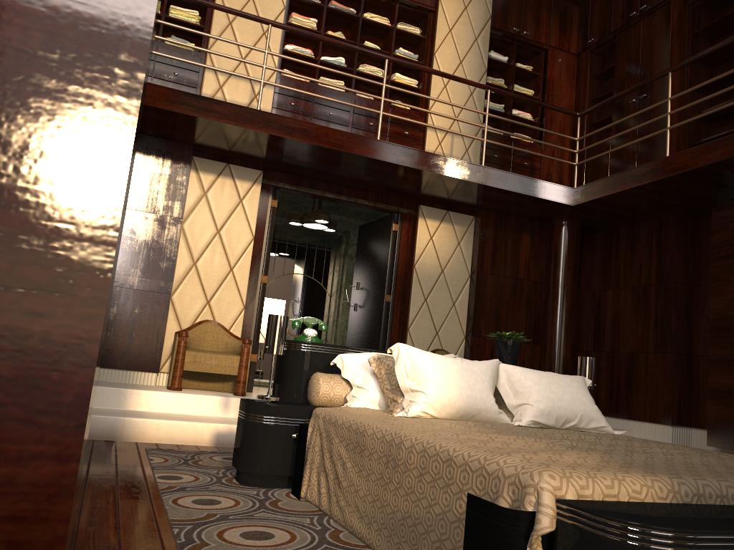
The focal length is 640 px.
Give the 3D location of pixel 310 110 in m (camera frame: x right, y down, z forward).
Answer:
(-0.50, -1.48, 5.70)

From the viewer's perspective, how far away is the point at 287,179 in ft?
18.5

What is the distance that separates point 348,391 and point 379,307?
120 inches

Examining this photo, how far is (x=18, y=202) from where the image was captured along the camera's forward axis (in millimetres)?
589

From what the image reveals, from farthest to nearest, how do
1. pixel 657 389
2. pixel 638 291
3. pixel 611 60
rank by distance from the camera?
pixel 611 60
pixel 638 291
pixel 657 389

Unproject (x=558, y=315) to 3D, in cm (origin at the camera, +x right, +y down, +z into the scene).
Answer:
(177, 37, 587)

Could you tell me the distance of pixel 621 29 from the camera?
249 inches

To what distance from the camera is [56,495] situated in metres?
0.58

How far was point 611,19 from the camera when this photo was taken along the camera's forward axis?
6.45 meters

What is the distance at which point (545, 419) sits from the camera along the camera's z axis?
266cm

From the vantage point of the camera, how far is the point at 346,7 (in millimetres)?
6082

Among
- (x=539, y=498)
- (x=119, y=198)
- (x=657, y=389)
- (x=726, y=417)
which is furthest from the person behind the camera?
(x=657, y=389)

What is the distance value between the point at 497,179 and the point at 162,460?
3.55 metres

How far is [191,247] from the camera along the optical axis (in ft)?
16.8

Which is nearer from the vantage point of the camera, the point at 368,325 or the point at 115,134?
the point at 115,134

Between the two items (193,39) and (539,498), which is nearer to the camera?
(539,498)

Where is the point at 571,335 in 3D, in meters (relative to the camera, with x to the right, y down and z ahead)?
(1.88, 0.56, 5.85)

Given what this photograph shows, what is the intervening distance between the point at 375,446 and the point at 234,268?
11.2 ft

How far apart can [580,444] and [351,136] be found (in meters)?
3.47

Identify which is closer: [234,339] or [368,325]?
[234,339]

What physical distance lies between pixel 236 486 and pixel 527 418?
1.26m

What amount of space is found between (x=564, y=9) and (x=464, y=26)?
1.37 m

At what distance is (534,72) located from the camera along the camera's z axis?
6787 millimetres
